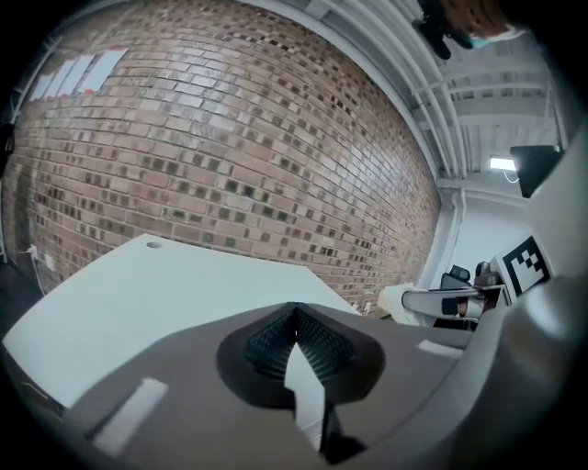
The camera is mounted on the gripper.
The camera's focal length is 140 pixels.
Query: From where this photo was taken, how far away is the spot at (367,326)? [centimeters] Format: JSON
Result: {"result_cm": 6.6}
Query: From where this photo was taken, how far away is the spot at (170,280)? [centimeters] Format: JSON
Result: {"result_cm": 26.9}
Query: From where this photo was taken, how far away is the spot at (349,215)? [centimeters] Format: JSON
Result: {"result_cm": 84.7}
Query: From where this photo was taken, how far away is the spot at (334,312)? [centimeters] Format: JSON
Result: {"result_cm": 8.9}
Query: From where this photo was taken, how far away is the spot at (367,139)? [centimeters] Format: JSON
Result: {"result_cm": 78.4}
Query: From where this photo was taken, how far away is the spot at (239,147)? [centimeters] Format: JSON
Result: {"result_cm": 50.7}
